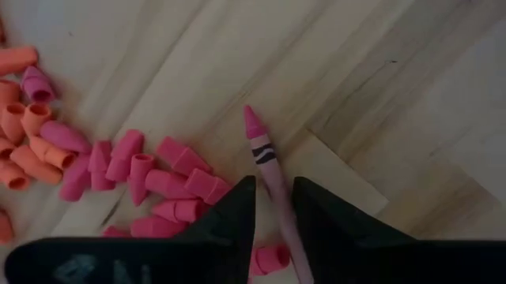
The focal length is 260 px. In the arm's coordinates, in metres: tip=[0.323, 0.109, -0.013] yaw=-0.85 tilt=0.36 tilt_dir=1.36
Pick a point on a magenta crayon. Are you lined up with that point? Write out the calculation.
Magenta crayon: at (265, 158)
Spot straight below the gripper: (278, 188)
Offset right in the picture ≈ -0.003 m
Offset up in the picture ≈ 0.015 m
Picture right, in the arm's axes = (cos(yaw), sin(yaw)) = (cos(-0.85), sin(-0.85)) = (0.660, -0.751)
Picture up, in the arm's axes = (-sin(yaw), cos(yaw)) = (0.751, 0.660)
Move = offset right × picture right + offset up × picture up = -0.003 × (0.660, -0.751) + 0.015 × (0.751, 0.660) = (0.009, 0.012) m
Target = tip + move = (0.323, 0.109) + (0.009, 0.012) = (0.332, 0.121) m
Length of the move = √(0.009² + 0.012²) = 0.015 m
Lined up (within 0.02 m)? 0.015 < 0.02, so yes
